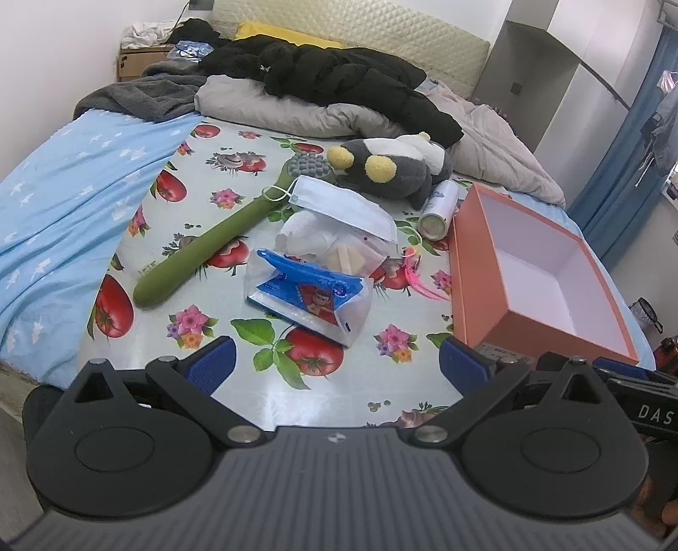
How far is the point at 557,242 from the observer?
0.578m

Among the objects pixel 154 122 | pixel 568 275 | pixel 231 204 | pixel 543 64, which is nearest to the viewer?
pixel 231 204

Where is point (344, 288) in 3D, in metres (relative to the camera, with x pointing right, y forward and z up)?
(0.007, 0.357, -0.026)

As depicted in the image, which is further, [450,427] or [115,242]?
[115,242]

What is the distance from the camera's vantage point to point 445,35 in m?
1.605

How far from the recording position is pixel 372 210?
51.0 centimetres

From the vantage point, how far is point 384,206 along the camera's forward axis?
631mm

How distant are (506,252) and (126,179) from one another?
2.578 ft

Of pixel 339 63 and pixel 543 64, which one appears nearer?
pixel 339 63

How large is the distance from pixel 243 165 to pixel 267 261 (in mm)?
323

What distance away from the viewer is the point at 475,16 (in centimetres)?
153.2

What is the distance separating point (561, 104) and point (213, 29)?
231.6 cm

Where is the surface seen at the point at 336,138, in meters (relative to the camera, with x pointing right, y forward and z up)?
(-0.005, 0.805, 0.342)

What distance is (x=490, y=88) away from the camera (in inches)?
73.69

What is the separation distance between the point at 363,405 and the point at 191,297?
24.0 cm

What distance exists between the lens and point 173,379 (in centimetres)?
7.8

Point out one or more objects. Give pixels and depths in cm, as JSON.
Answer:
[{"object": "long green massage stick", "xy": [212, 246], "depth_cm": 40.7}, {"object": "blue-and-white tissue packet", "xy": [309, 297], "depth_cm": 37.7}, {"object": "spray can", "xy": [439, 210], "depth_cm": 57.4}, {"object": "pink tassel", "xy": [413, 276], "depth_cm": 50.1}, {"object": "blue face mask", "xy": [343, 204], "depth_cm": 47.9}, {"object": "grey plush penguin", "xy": [394, 170], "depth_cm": 54.1}]

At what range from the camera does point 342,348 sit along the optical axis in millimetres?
372
